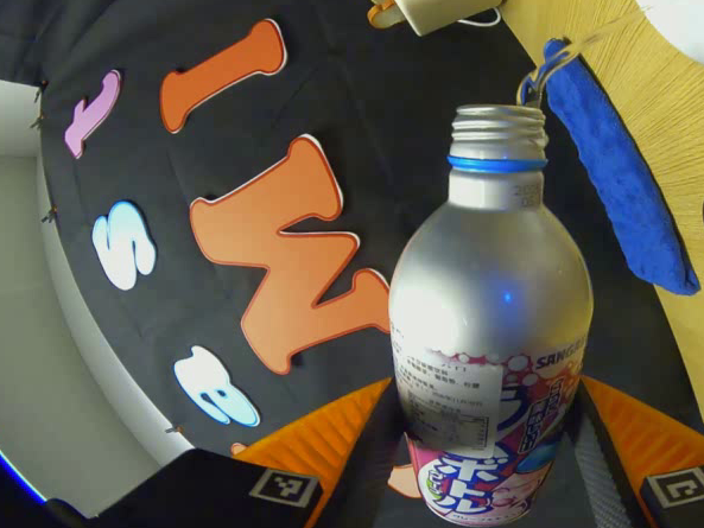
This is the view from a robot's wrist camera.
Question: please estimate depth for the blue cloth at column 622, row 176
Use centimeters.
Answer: 23.7

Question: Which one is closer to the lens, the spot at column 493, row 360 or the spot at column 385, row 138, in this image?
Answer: spot at column 493, row 360

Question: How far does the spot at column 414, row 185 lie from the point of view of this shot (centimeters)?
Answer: 39.0

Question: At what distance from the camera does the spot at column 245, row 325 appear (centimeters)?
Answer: 50.3

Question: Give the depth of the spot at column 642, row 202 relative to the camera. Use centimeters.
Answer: 22.8

